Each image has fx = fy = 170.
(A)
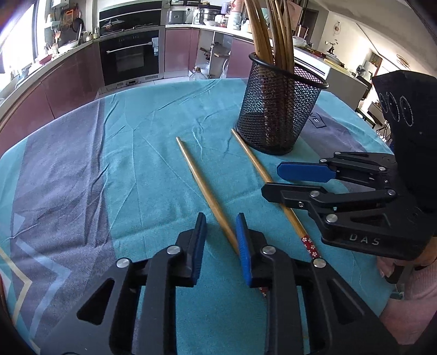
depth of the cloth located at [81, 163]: 14 cm
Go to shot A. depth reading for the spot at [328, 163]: 14 cm
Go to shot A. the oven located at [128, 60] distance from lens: 148 cm
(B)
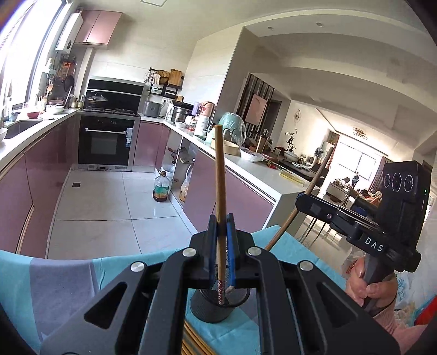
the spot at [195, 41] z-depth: 218 cm
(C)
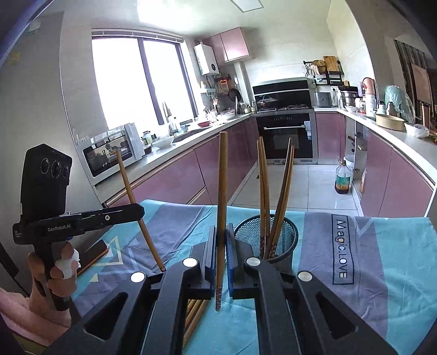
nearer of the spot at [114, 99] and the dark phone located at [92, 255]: the dark phone located at [92, 255]
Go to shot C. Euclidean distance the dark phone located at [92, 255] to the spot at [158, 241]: 23 cm
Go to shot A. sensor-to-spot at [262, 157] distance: 18 cm
